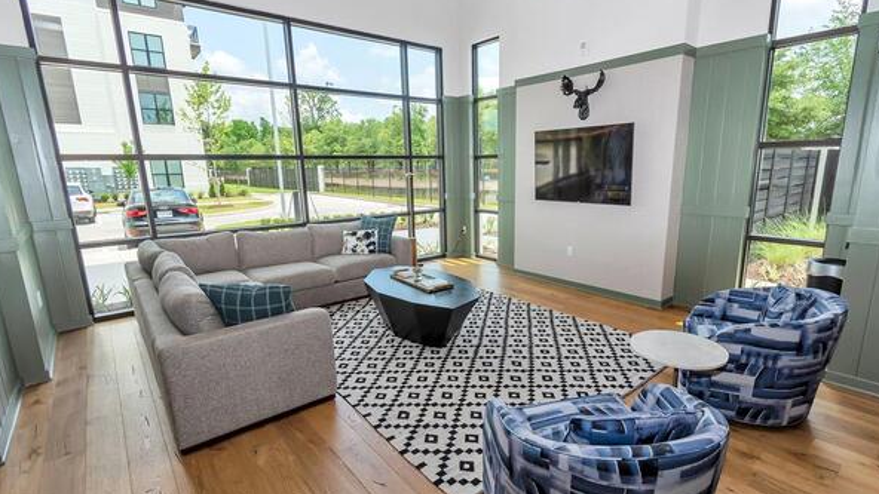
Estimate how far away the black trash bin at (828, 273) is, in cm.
350.1
